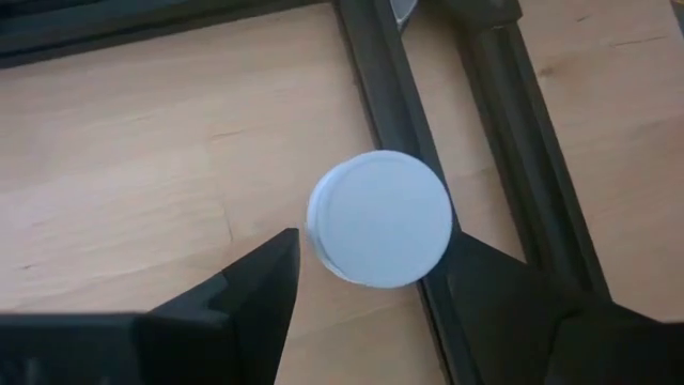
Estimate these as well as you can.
If a loop walks image rows from top to bottom, which of the white cap near (428, 241) or the black table frame rail near (395, 97) does it hit last?
The white cap.
If the sixth bottle near (379, 218) is ranked as more distant from the camera than the black table frame rail near (395, 97), is that ranking correct or wrong?
Wrong.
If the picture were flipped upside down, would the sixth bottle near (379, 218) be above the black table frame rail near (395, 97)?
Yes.
